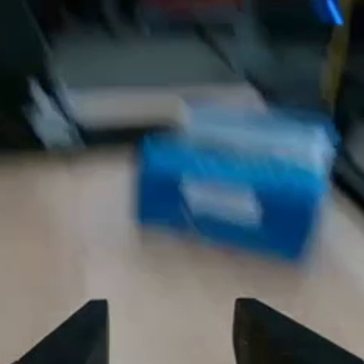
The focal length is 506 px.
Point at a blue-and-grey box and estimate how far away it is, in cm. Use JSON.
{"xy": [238, 183], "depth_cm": 43.1}
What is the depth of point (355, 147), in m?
2.38
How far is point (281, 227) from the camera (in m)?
0.43
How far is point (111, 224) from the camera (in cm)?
49.0
